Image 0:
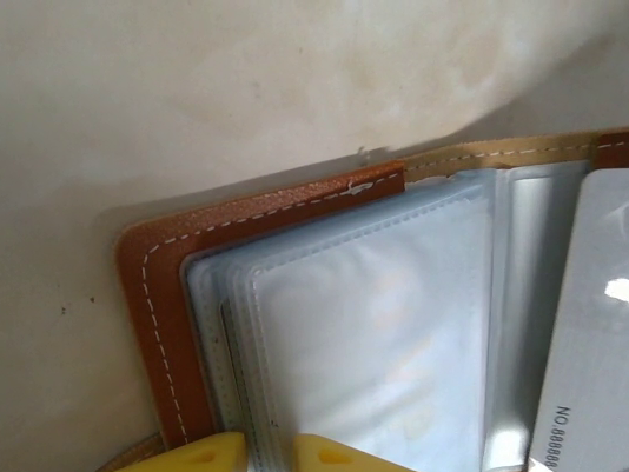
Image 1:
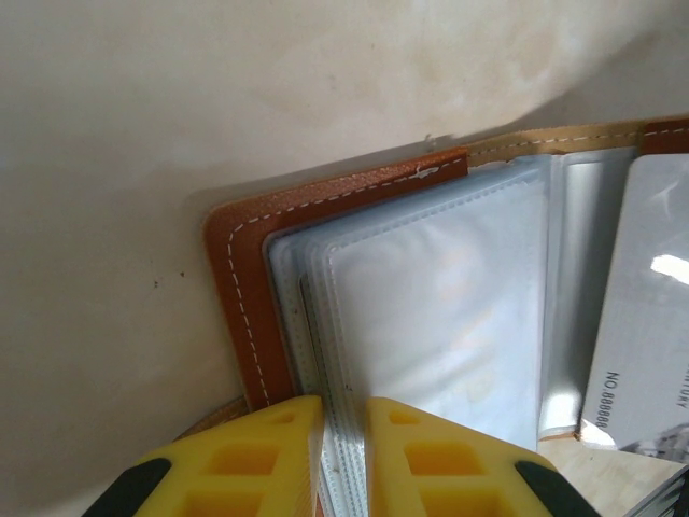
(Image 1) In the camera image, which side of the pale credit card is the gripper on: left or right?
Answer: Left.
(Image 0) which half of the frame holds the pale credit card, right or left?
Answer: Right.
